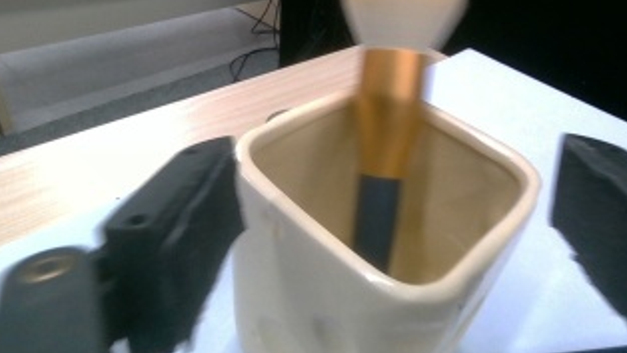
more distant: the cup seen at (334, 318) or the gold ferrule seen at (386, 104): the gold ferrule
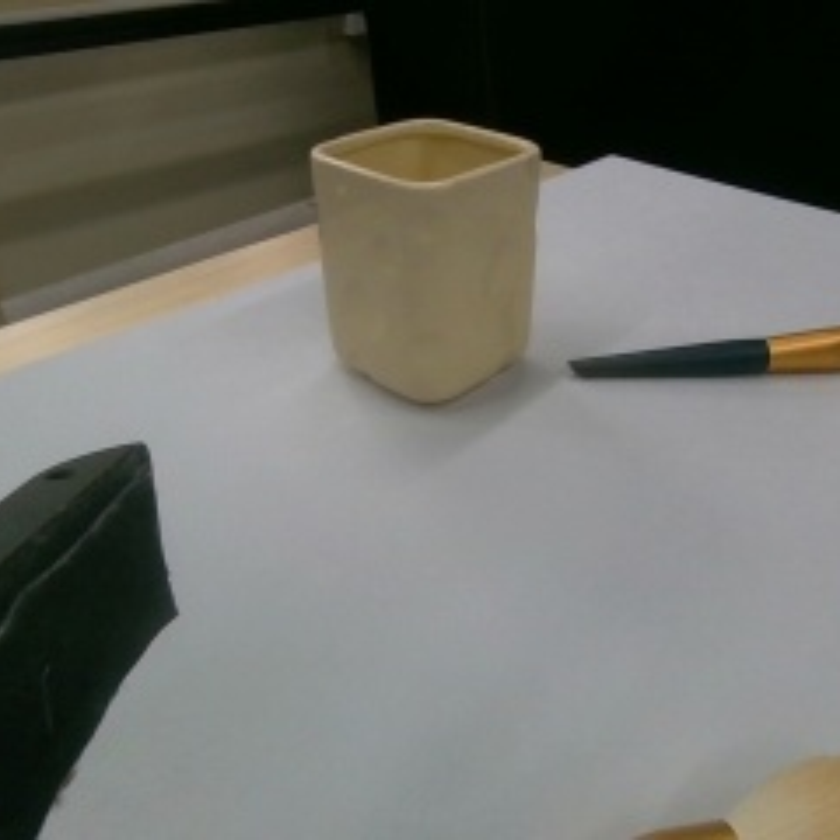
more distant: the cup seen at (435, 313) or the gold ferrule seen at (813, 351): the gold ferrule
